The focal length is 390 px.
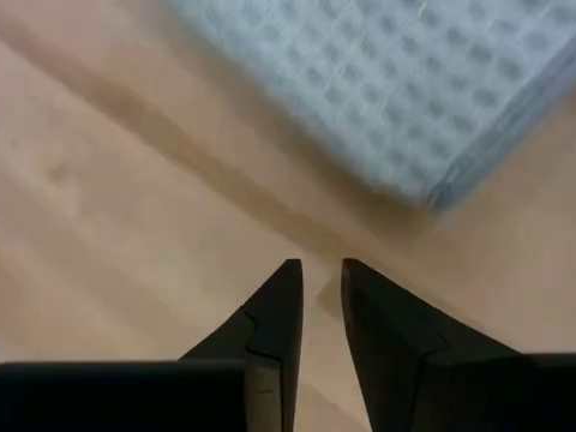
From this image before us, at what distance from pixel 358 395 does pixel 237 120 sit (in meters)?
0.097

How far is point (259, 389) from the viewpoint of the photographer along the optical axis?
3.9 cm

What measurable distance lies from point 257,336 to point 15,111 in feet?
0.460

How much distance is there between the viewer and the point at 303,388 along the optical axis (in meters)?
0.137

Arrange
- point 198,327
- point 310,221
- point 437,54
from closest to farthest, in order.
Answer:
point 437,54 < point 310,221 < point 198,327

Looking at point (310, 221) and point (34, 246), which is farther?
point (34, 246)

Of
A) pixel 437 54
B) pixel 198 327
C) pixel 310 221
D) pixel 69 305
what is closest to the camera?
pixel 437 54

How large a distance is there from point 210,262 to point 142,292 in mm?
36

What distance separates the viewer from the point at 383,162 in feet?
0.333

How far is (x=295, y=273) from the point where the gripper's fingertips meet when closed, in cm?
1.7

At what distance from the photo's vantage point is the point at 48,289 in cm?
17.1

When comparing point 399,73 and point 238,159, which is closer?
point 399,73

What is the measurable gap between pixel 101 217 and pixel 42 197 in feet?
0.097

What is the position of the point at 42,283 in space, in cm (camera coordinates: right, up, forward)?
(-10.7, -3.0, 17.1)

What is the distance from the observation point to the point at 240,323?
2.74 inches

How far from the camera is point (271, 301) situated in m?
0.078

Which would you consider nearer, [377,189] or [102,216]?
[377,189]

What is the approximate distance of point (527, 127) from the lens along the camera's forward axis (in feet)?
0.294

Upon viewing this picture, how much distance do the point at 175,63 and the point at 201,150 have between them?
27mm

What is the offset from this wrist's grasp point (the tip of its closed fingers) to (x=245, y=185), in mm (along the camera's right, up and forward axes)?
(-24, 28, 12)

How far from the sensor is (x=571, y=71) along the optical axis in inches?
3.29

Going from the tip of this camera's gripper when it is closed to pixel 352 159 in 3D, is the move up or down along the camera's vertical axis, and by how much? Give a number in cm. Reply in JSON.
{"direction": "up", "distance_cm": 3.3}

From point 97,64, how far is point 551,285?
5.82 inches

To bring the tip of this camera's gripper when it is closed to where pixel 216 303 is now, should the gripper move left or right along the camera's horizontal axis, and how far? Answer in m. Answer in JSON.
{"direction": "left", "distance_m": 0.037}

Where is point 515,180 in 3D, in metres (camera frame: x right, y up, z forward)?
(0.055, 0.009, 0.094)

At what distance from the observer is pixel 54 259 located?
0.538ft

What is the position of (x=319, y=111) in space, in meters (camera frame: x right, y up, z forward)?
(0.008, 0.028, 0.104)
